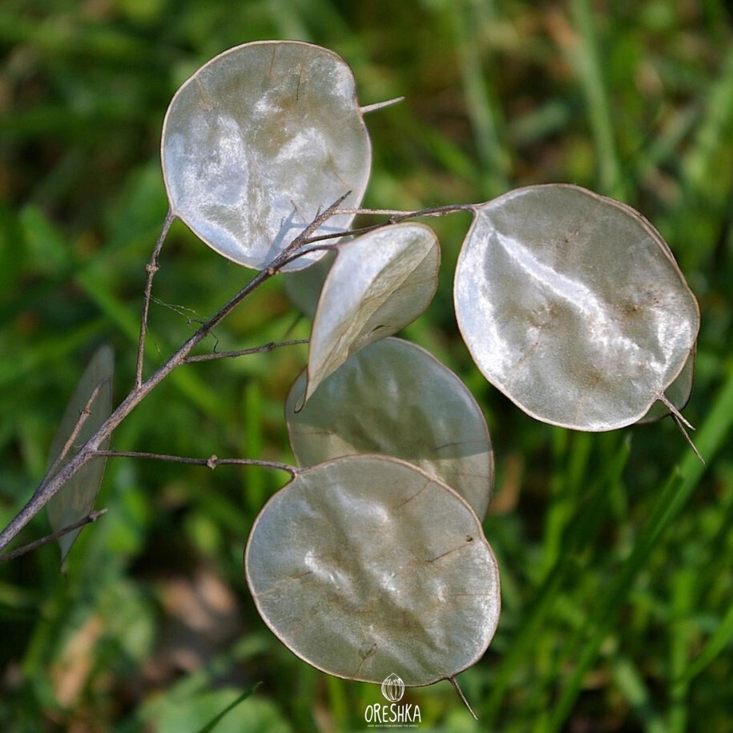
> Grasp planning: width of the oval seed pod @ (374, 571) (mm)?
Approximately 34 mm.
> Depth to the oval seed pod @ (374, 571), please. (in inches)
Approximately 8.3 in.
